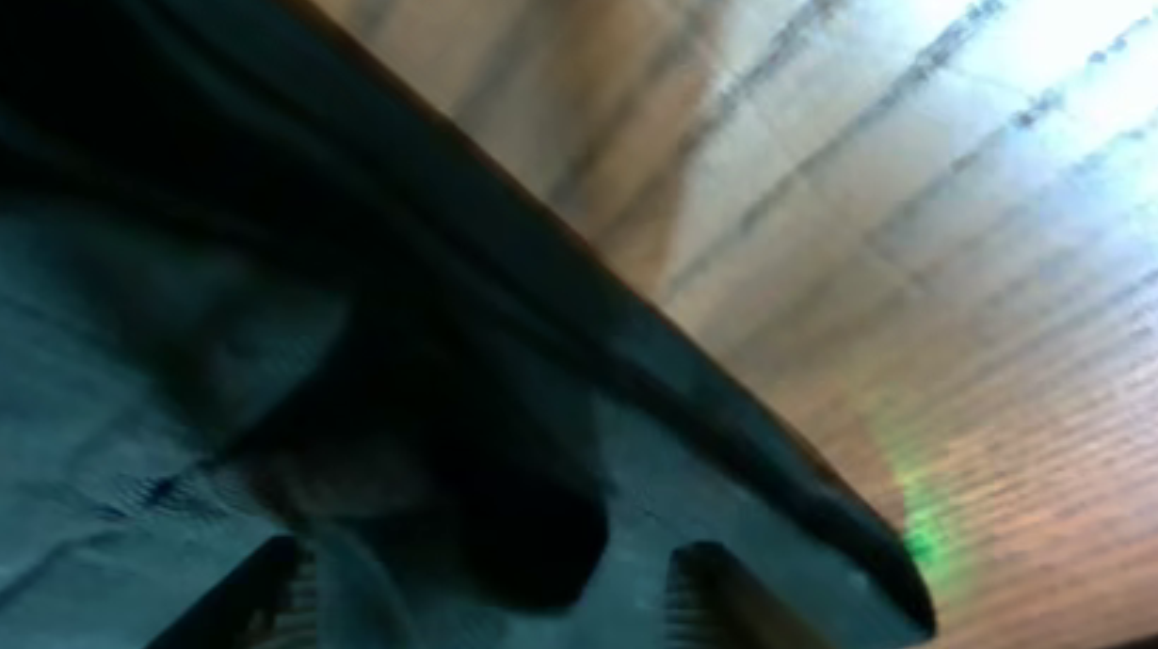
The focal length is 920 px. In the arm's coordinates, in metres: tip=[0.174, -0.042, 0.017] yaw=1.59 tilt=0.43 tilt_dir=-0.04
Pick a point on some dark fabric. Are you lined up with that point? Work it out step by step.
Dark fabric: pixel (60, 402)
Where the gripper would land: (492, 434)
Offset right in the image: about -0.046 m
Offset up in the image: about 0.010 m
Image right, in the arm's axes = (cos(yaw), sin(yaw)) = (cos(1.59), sin(1.59)) = (-0.019, 1.000)
Image up, in the arm's axes = (-sin(yaw), cos(yaw)) = (-1.000, -0.019)
Move = offset right * image right + offset up * image up = -0.046 * (-0.019, 1.000) + 0.010 * (-1.000, -0.019) = (-0.009, -0.046) m
New position = tip + move = (0.174, -0.042) + (-0.009, -0.046) = (0.165, -0.088) m
Length of the move = sqrt((-0.009)^2 + (-0.046)^2) = 0.047 m
Lined up (within 0.02 m)? 0.047 >= 0.02, so no
